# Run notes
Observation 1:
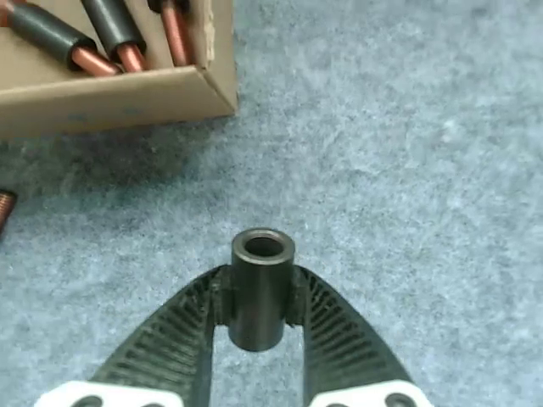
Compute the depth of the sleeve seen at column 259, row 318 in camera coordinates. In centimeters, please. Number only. 10.6
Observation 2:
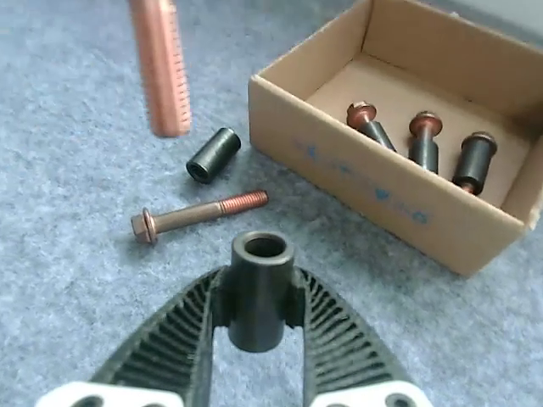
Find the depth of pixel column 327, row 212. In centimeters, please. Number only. 22.5
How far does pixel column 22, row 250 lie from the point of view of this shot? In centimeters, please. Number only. 19.8
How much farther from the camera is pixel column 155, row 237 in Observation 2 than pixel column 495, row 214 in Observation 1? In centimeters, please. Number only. 3.9
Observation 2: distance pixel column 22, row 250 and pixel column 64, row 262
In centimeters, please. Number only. 2.4
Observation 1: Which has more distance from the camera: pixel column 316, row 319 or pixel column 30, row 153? pixel column 30, row 153
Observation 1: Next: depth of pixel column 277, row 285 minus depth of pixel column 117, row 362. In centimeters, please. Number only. 2.5
